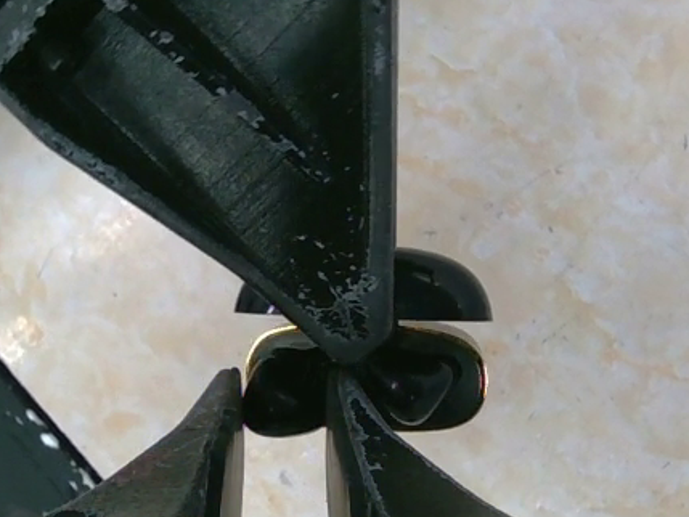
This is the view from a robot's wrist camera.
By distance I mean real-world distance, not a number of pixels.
What distance is there between point (x=378, y=468) and point (x=606, y=284)? A rough figure will do.
=> 0.32 meters
Which object, point (x=428, y=283) or point (x=183, y=71), has more distance to the camera?
=> point (x=428, y=283)
I'm trying to figure out if point (x=606, y=284) or point (x=216, y=180) is closer to the camera. Which?
=> point (x=216, y=180)
dist point (x=216, y=180) to point (x=183, y=71)? A rough figure will do.
=> 0.02 meters
Now find how far point (x=428, y=283) is from point (x=656, y=87). A rough figure will do.
=> 0.31 meters
how far away is point (x=363, y=82) from the camera in this shot
A rough figure will do.
=> 0.11 meters
